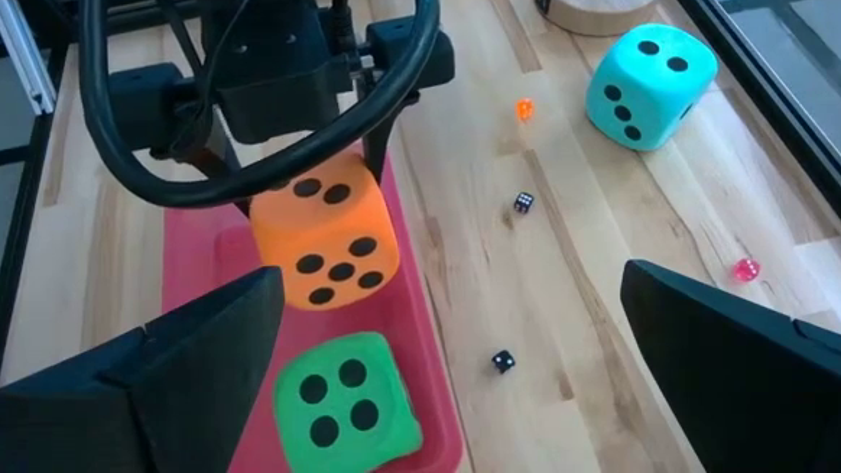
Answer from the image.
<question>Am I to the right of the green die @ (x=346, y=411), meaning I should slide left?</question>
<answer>Yes</answer>
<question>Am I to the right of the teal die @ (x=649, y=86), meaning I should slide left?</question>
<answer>No</answer>
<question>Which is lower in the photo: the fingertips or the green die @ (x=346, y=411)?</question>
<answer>The green die @ (x=346, y=411)</answer>
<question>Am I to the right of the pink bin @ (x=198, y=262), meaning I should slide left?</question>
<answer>Yes</answer>
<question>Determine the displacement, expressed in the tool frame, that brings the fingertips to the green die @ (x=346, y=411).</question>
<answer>Left 54 mm / down 156 mm / forward 126 mm</answer>
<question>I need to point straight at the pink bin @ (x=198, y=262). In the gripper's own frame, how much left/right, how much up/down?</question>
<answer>Left 205 mm / down 132 mm</answer>
